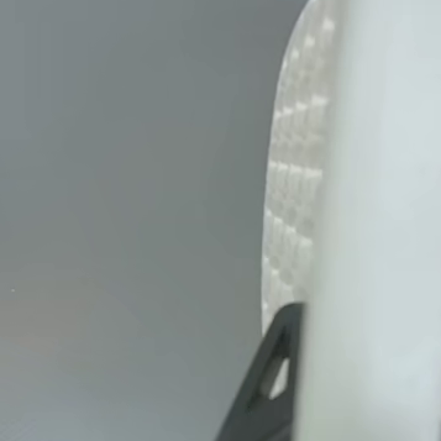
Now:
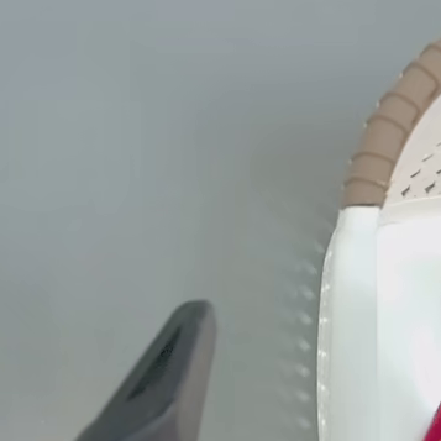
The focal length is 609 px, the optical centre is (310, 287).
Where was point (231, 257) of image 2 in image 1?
[143, 62]
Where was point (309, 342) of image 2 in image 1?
[257, 195]
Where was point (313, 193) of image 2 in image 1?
out of view
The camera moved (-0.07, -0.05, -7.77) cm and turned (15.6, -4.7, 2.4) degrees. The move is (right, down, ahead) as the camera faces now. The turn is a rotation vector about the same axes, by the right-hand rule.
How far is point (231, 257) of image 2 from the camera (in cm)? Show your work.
Same point in image 1: (143, 62)
Lens distortion: small
Corrected for the turn = (143, 62) rotated by (-15.6, 4.7, -2.4) degrees = (199, 245)
Shift in x = 199 - 231 = -32 px
Pixels from centre = 199 - 310 = -111 px
Depth = (focal length · move right - pixels from centre · move ahead) / shift = (609 · (-0.07) - (-111) · (-7.77)) / (-32) = (-42.63 - 862.47) / (-32) = -905.1 / (-32) = 28.3 cm
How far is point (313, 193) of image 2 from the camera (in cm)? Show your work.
Same point in image 1: out of view, so can't triangulate
Depth by eye ≈ 28.5 cm
